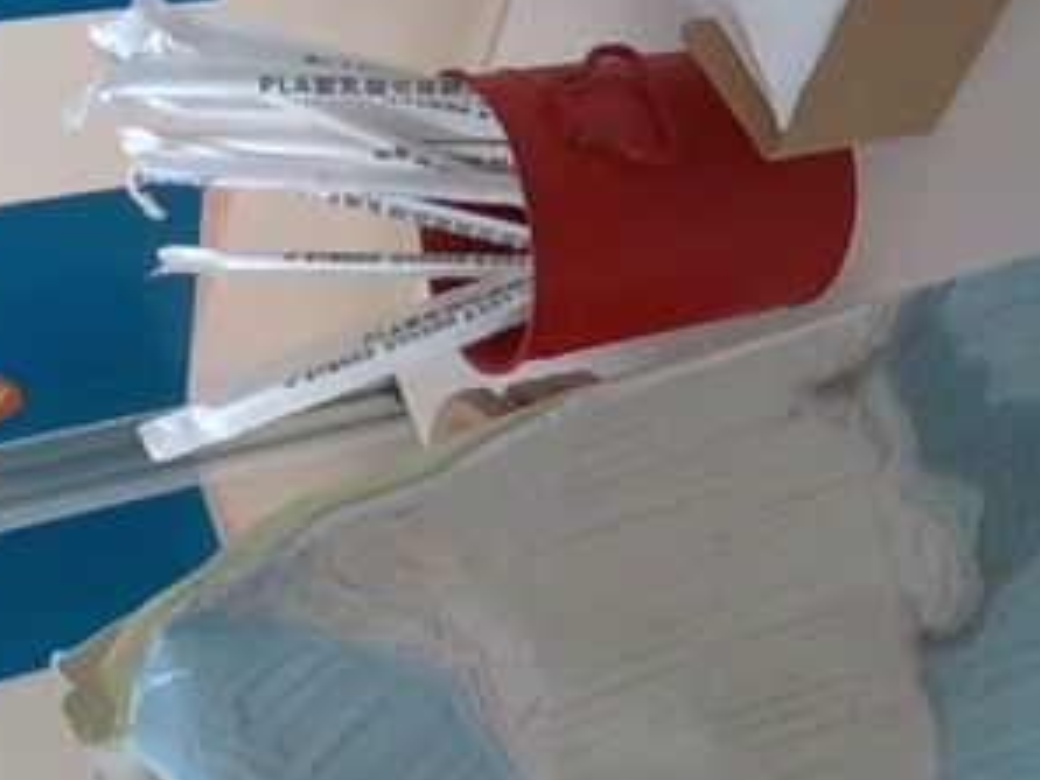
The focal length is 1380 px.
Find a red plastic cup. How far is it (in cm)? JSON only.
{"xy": [670, 229], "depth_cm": 41.1}
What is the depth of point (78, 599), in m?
0.879
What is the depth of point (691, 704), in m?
0.129
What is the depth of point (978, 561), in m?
0.145
